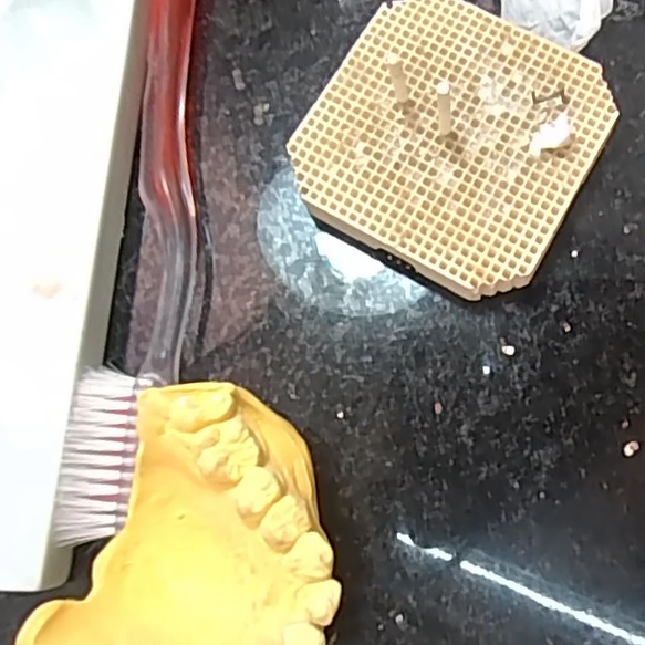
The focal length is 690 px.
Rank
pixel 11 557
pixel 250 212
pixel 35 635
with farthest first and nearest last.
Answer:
pixel 250 212
pixel 11 557
pixel 35 635

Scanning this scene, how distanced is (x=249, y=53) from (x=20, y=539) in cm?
12.8

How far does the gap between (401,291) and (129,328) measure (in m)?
0.07

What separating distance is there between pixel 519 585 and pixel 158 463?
7.9 cm

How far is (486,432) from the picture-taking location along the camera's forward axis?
0.503ft

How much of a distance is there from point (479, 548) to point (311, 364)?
0.186 feet

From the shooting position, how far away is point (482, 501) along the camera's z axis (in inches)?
5.90

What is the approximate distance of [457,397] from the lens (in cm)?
15.7

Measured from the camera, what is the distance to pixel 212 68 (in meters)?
0.19

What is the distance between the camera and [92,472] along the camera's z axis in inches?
6.21

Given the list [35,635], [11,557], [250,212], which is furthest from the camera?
[250,212]

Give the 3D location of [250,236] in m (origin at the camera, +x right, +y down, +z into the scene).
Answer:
(-0.017, -0.021, 0.176)

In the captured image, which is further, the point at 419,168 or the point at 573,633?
the point at 419,168

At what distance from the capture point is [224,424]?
5.34 inches

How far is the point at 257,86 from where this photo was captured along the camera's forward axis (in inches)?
7.31

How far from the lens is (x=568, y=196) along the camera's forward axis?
15.3cm

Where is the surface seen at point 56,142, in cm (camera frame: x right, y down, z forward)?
(-6.2, -4.3, 17.9)

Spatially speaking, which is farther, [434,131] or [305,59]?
[305,59]

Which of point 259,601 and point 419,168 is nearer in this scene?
point 259,601

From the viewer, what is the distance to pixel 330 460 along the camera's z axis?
159 millimetres

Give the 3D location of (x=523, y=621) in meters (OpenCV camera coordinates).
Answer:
(0.043, 0.064, 0.143)

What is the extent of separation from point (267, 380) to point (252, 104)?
7.3cm
